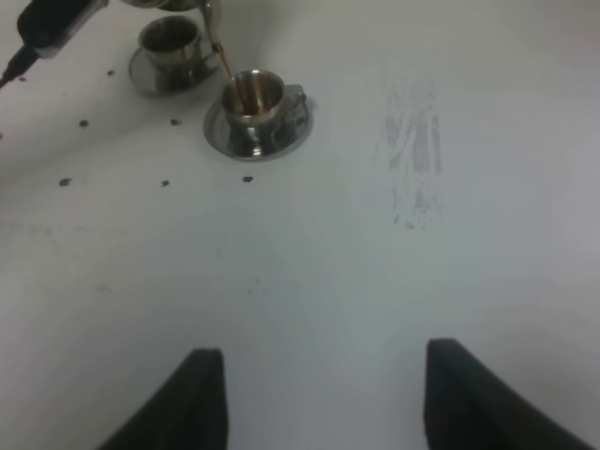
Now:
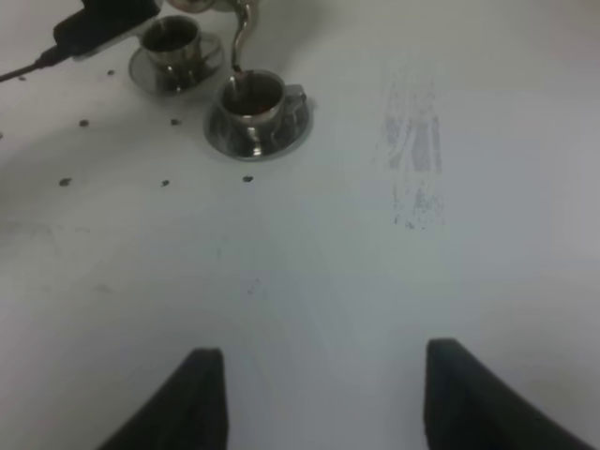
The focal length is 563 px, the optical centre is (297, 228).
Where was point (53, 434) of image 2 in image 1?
[52, 434]
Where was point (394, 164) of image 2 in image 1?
[393, 164]
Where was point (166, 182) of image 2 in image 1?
[166, 182]
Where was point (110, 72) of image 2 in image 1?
[109, 73]
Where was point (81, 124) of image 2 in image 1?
[80, 124]
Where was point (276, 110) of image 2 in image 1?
[276, 110]
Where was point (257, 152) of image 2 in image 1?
[257, 152]
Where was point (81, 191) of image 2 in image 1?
[80, 191]
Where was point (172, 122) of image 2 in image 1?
[172, 122]
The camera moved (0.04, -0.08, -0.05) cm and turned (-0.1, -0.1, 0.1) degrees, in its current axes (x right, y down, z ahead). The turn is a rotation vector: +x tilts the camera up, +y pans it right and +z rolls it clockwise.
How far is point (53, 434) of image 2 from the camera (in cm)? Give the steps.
Match in image 1: (52, 434)
Lens distortion: small
Corrected for the turn = (52, 434) rotated by (0.1, 0.1, -0.1) degrees = (54, 433)
Shift in x = 54 - 53 = 1 px, too small to triangulate
Depth by eye ≈ 35.0 cm
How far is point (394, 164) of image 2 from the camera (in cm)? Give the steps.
Match in image 1: (393, 164)
Lens distortion: small
Corrected for the turn = (393, 164) rotated by (0.1, 0.1, -0.1) degrees = (394, 163)
Shift in y = 163 - 164 = -1 px, too small to triangulate
Depth by eye ≈ 45.8 cm
